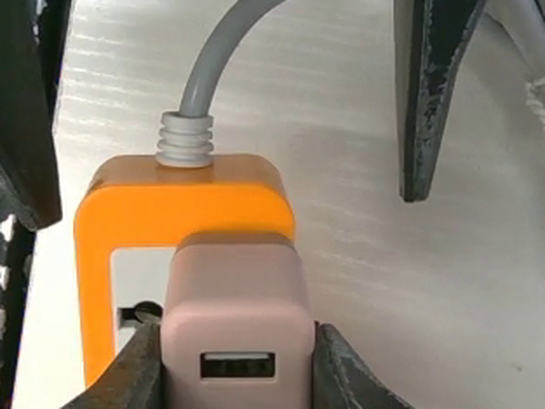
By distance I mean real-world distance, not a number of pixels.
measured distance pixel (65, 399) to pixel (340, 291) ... 102 mm.
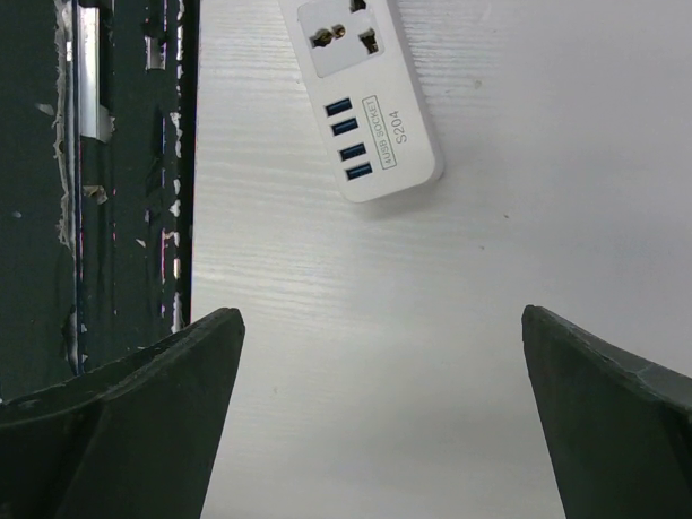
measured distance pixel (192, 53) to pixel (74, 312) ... 163 mm.
